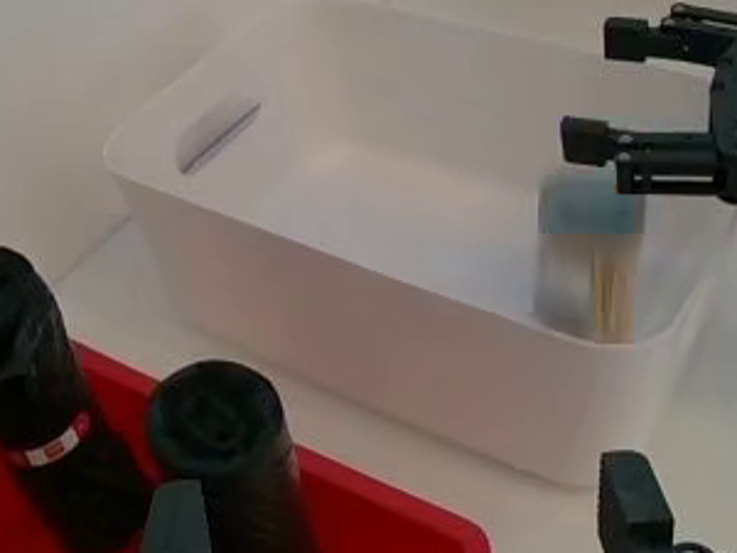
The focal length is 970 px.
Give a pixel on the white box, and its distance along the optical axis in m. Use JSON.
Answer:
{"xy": [310, 249], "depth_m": 0.422}

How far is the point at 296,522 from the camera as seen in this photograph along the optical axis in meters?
0.326

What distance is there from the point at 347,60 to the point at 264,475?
35.7 centimetres

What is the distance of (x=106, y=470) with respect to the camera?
0.412 m

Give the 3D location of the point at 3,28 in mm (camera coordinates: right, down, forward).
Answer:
(-192, -130, 496)

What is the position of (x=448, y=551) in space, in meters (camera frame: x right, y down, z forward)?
(0.030, 0.102, 0.374)

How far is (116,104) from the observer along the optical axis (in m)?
0.587

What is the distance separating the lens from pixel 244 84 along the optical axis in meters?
0.576

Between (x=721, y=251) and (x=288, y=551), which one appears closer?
(x=288, y=551)

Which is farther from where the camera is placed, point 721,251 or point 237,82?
point 237,82

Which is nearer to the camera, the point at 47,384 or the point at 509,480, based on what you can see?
the point at 47,384

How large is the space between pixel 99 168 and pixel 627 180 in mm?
349

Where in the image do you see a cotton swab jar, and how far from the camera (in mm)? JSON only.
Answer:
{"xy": [590, 269], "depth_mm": 447}

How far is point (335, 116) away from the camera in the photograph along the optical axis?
2.062ft

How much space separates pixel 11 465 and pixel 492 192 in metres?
0.326

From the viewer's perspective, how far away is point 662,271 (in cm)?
54.6

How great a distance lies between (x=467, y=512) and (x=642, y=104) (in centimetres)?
23.0

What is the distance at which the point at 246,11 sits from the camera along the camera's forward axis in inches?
26.18

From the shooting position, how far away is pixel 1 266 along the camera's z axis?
35.8cm
